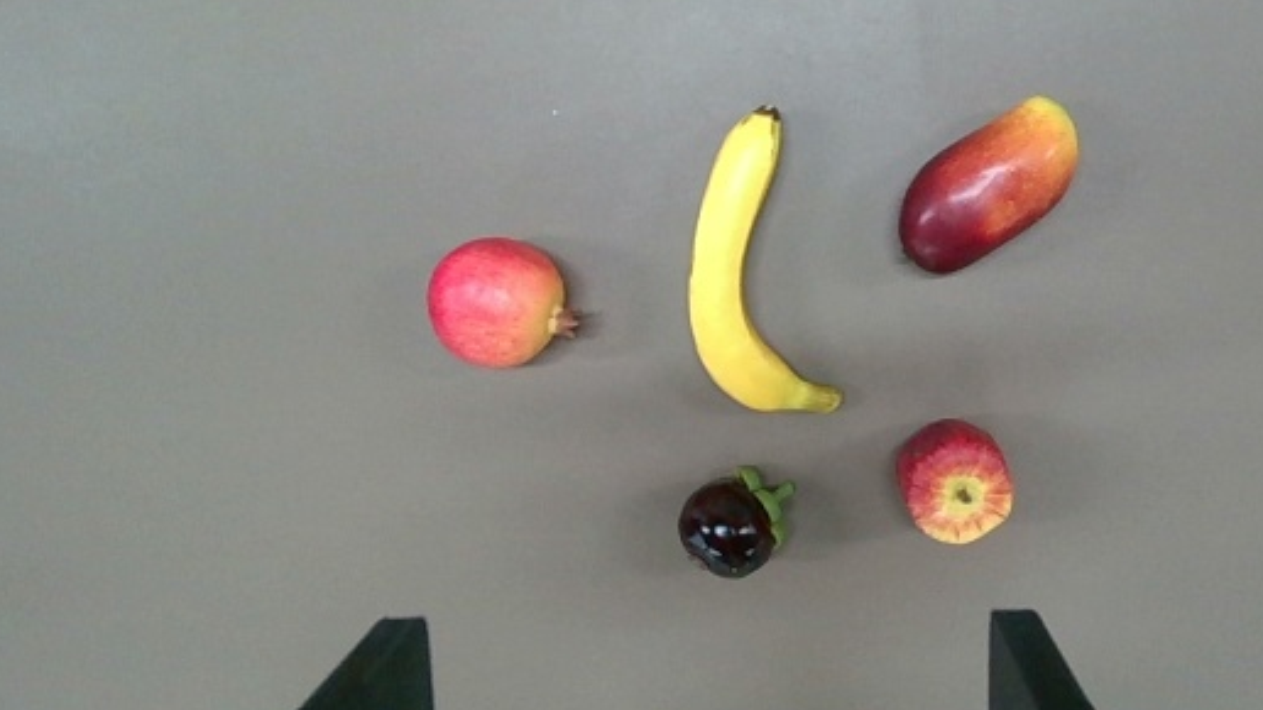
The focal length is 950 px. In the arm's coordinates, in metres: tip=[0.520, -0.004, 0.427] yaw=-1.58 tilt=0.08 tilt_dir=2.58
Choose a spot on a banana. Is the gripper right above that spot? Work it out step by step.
Banana: at (745, 366)
Where the gripper would land: (790, 266)
Error right in the image: about -0.027 m
Error up in the image: about -0.055 m
Image right, in the arm's axes = (cos(yaw), sin(yaw)) = (cos(-1.58), sin(-1.58)) = (-0.009, -1.000)
Image up, in the arm's axes = (-sin(yaw), cos(yaw)) = (1.000, -0.009)
Move = error right * image right + error up * image up = -0.027 * (-0.009, -1.000) + (-0.055) * (1.000, -0.009) = (-0.055, 0.027) m
Goal = tip + move = (0.520, -0.004) + (-0.055, 0.027) = (0.465, 0.023) m
Distance to move = sqrt((-0.055)^2 + 0.027^2) = 0.061 m
Lined up (within 0.02 m)? 0.061 >= 0.02, so no
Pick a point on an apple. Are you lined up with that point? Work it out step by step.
Apple: at (955, 485)
Where the gripper would land: (790, 266)
Error right in the image: about 0.093 m
Error up in the image: about -0.118 m
Image right, in the arm's axes = (cos(yaw), sin(yaw)) = (cos(-1.58), sin(-1.58)) = (-0.009, -1.000)
Image up, in the arm's axes = (-sin(yaw), cos(yaw)) = (1.000, -0.009)
Move = error right * image right + error up * image up = 0.093 * (-0.009, -1.000) + (-0.118) * (1.000, -0.009) = (-0.119, -0.092) m
Goal = tip + move = (0.520, -0.004) + (-0.119, -0.092) = (0.401, -0.096) m
Distance to move = sqrt((-0.119)^2 + (-0.092)^2) = 0.150 m
Lined up (within 0.02 m)? 0.150 >= 0.02, so no
